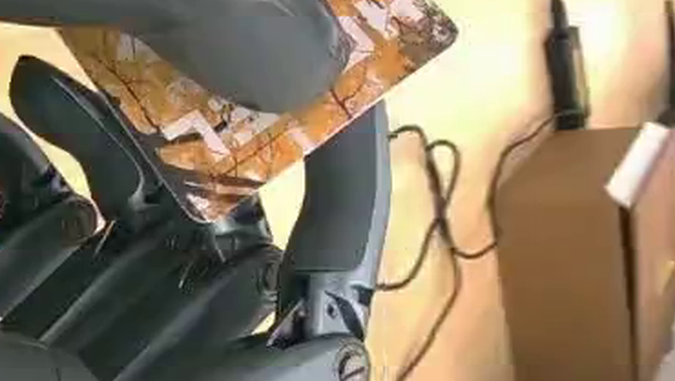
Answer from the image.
- Say the depth of the spot at (562,64). Use a full sentence.
- The estimated depth of the spot at (562,64) from the camera is 34.0 inches.
- Length of the straight line joining the spot at (548,197) and the spot at (526,199)? Use a full sentence.
- From the spot at (548,197) to the spot at (526,199) it is 0.8 inches.
- More than 20 inches between the camera and the spot at (526,199)? True or false?
- true
- Please tell me the depth of the spot at (582,261) as seen from the camera. Use a full sentence.
- The depth of the spot at (582,261) is 28.5 inches.
- Looking at this photo, what's the depth of the spot at (639,208)? Use a full sentence.
- From the lens, the spot at (639,208) is about 27.2 inches away.
- Where along the depth axis is the spot at (626,339), counting from the camera? Use a full sentence.
- The distance from the camera to the spot at (626,339) comes out to 28.8 inches.
- What is the depth value of the spot at (548,197)? Use a full sentence.
- The camera depth at the spot at (548,197) is 28.5 inches.
